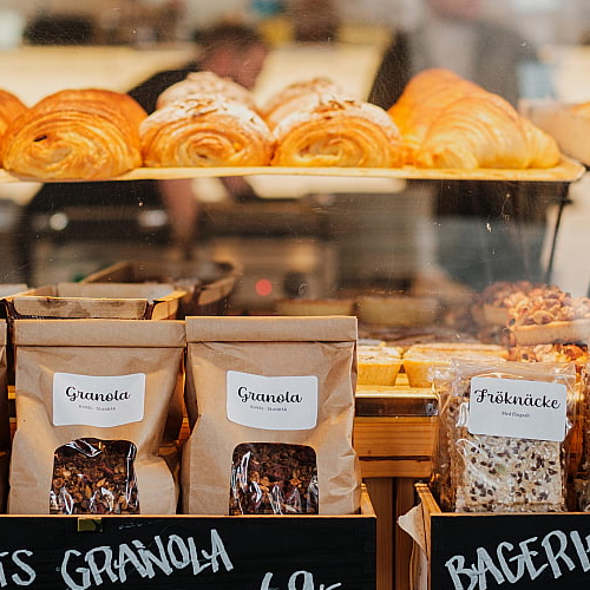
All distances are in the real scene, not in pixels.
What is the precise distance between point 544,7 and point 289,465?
152 centimetres

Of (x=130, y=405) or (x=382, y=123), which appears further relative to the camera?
(x=382, y=123)

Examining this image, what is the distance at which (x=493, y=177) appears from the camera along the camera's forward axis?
223cm

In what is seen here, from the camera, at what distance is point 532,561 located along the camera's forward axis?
61.3 inches

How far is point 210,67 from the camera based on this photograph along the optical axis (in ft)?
8.19

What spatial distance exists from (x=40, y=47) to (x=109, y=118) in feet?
1.28

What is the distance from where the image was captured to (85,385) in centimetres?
159

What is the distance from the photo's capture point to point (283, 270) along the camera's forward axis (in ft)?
8.01

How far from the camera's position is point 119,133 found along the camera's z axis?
2207 mm

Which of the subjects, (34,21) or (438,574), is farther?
(34,21)

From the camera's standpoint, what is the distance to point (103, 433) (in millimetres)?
1586

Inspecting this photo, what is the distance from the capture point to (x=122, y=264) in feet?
7.96

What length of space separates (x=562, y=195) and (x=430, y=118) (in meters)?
0.40

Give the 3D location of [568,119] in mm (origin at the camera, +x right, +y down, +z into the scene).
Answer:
(665, -427, 2450)

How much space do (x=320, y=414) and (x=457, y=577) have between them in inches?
12.8

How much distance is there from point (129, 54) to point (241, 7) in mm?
308

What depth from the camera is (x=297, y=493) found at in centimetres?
160

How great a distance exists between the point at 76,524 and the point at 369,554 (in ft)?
1.49

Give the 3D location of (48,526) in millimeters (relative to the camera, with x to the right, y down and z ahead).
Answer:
(-378, 356, 1537)

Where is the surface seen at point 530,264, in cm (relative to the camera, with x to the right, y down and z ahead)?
(58, -7, 249)
